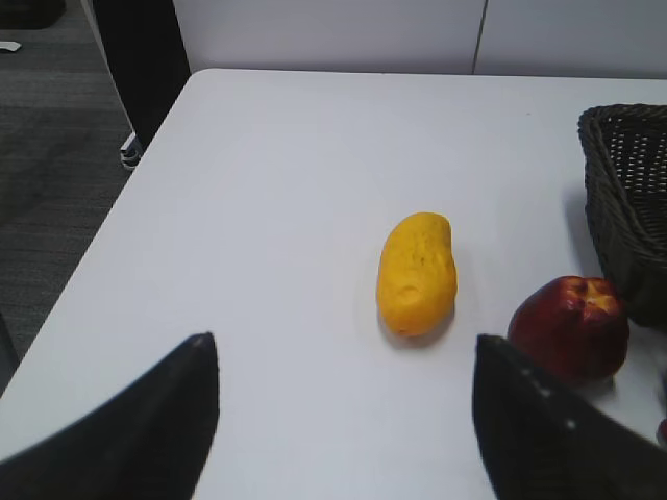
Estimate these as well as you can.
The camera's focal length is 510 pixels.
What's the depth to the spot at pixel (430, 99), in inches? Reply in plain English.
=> The spot at pixel (430, 99) lies at roughly 25.3 inches from the camera.
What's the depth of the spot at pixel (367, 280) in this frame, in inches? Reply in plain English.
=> The estimated depth of the spot at pixel (367, 280) from the camera is 17.7 inches.
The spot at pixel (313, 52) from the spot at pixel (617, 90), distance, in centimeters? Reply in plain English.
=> distance from the spot at pixel (313, 52) to the spot at pixel (617, 90) is roughly 39.0 centimeters
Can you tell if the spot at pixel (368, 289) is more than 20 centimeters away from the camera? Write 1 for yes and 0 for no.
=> 1
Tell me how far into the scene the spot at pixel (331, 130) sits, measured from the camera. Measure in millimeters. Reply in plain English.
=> The z-distance from the camera to the spot at pixel (331, 130) is 603 millimeters.
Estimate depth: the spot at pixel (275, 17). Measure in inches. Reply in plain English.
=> Measured from the camera, the spot at pixel (275, 17) is 26.1 inches away.
